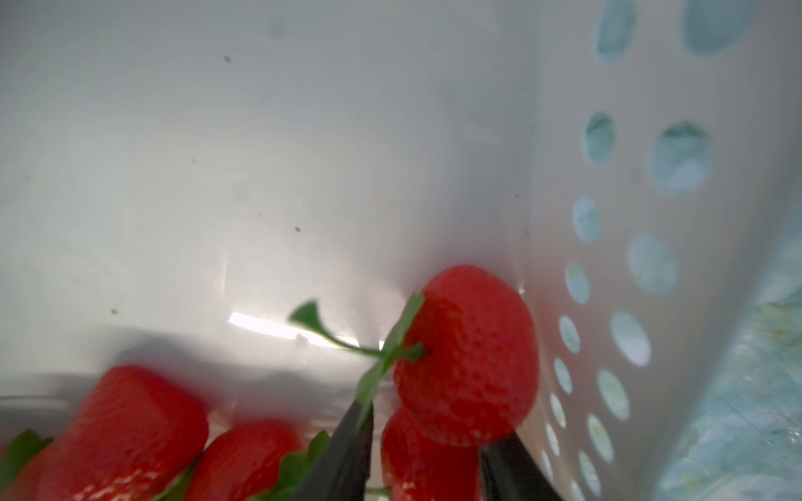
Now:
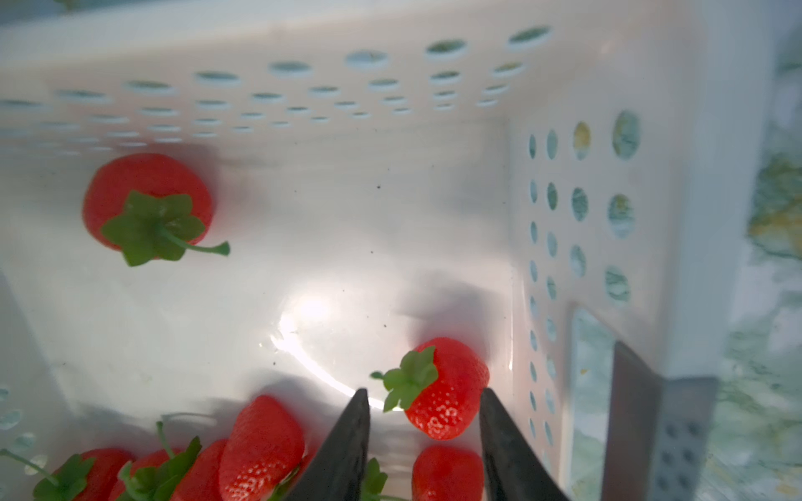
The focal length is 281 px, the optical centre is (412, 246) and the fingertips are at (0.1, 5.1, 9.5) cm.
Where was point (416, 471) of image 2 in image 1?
[387, 447]
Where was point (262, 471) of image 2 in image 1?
[111, 490]
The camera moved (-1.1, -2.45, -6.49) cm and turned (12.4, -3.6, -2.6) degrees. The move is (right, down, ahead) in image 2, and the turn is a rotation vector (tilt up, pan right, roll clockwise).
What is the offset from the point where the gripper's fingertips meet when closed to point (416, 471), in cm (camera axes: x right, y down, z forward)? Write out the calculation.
Match in image 1: (387, 447)
Lens distortion: small
Without the rotation = (387, 447) rotated by (-12.4, 3.6, 2.6) degrees = (389, 555)
Disparity in y = 555 - 471 = 84 px
Pixels from centre = 555 - 246 = 309 px
Depth = (focal length * move down - pixels from centre * move ahead) / disparity = (281 * (-2.45) - 309 * (-6.49)) / 84 = (-688.45 - (-2005.41)) / 84 = 1316.96 / 84 = 15.7 cm
Right of the camera ≈ 0.2 cm
Down from the camera ≈ 11.8 cm
From the fingertips = (right, down, depth) - fingertips = (0.2, 11.8, 15.7) - (0.1, 5.1, 9.5) = (0.1, 6.7, 6.2) cm
Between the fingers? no
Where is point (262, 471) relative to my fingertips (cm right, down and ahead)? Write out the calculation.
Match in image 1: (111, 490)
Lens distortion: small
Without the rotation = (111, 490) rotated by (-12.4, 3.6, 2.6) degrees = (68, 579)
Disparity in x = 68 - 262 = -194 px
Pixels from centre = 68 - 412 = -344 px
Depth = (focal length * move right - pixels from centre * move ahead) / disparity = (281 * (-1.1) - (-344) * (-6.49)) / (-194) = (-309.1 - 2232.56) / (-194) = -2541.66 / (-194) = 13.1 cm
Right of the camera ≈ -7.0 cm
Down from the camera ≈ 9.9 cm
From the fingertips = (right, down, depth) - fingertips = (-7.0, 9.9, 13.1) - (0.1, 5.1, 9.5) = (-7.1, 4.8, 3.6) cm
Between the fingers? no
